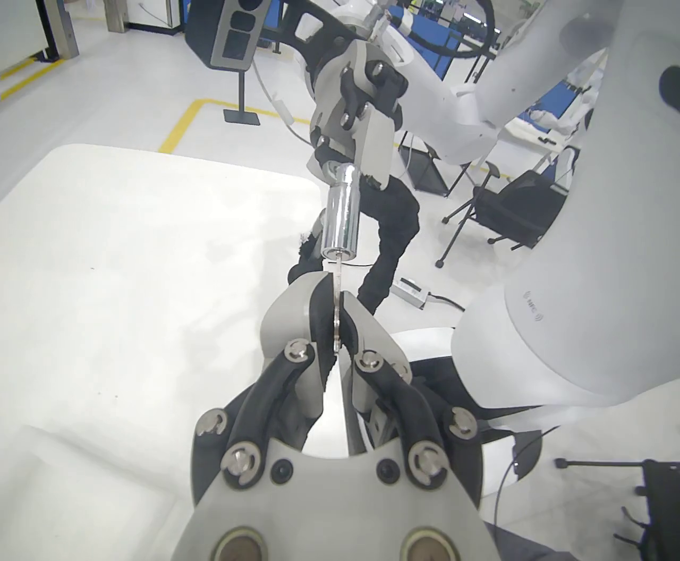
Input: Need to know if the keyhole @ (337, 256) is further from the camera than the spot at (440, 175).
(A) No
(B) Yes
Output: A
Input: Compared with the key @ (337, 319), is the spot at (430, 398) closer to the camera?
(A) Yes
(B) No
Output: A
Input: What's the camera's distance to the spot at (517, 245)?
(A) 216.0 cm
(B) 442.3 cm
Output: A
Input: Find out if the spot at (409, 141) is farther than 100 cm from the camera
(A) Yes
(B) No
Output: A
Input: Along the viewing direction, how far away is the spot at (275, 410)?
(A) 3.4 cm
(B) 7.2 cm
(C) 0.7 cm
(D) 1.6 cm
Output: B
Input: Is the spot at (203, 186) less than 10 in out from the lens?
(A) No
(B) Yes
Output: A
